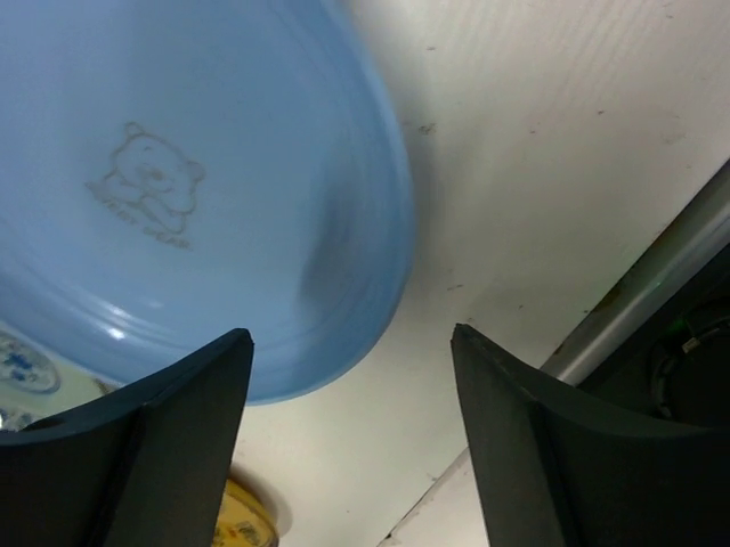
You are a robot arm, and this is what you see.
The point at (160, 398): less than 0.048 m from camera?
no
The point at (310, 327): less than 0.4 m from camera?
yes
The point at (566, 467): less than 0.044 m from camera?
no
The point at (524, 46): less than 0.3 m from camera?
yes
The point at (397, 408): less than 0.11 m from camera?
no
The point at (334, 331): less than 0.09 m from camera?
no
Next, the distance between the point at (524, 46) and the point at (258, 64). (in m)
0.08
